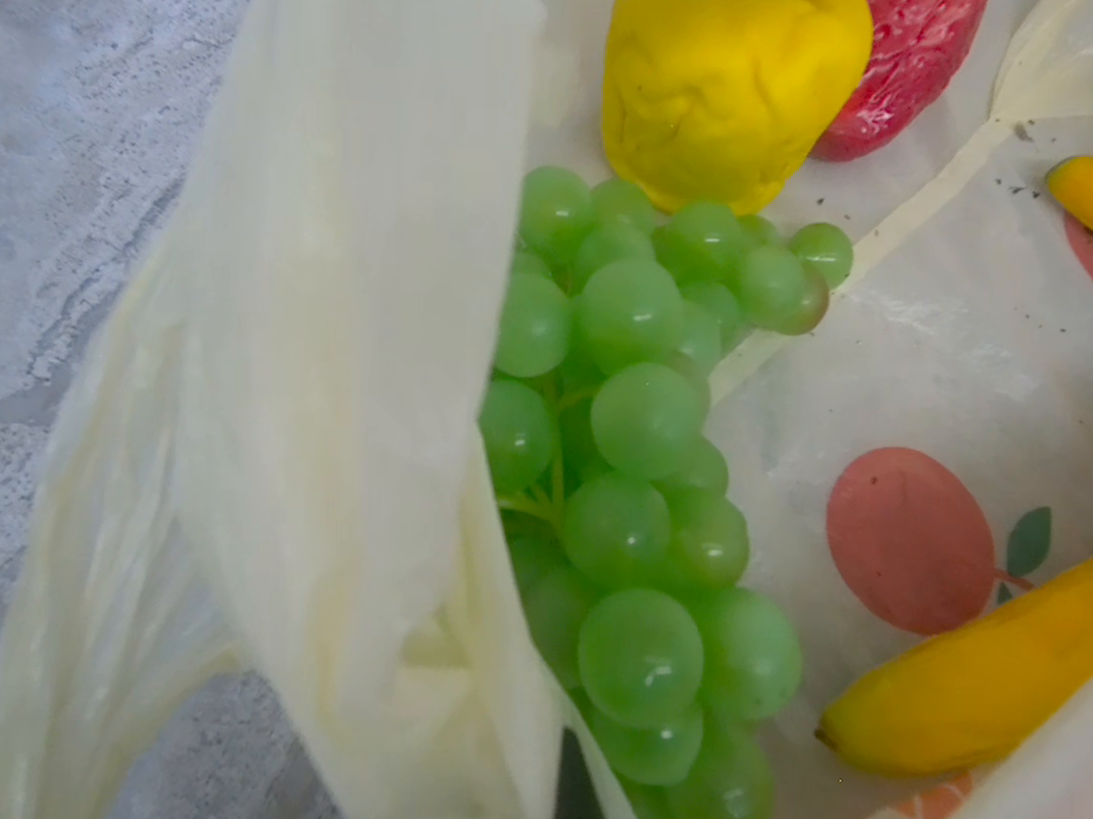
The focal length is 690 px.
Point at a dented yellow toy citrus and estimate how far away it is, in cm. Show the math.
Position in the image: (731, 74)
Edges: (603, 111), (855, 87)
Span in the image = sqrt((855 - 603)**2 + (111 - 87)**2) = 253 px
Actual span ~ 6.2 cm
Distance = focal length * actual span / span in the image = 690 * 6.2 / 253 = 16.9 cm
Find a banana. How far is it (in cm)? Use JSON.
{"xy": [948, 707], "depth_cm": 13.4}
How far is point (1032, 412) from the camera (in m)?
0.193
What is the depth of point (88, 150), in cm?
19.9
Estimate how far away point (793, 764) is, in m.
0.153
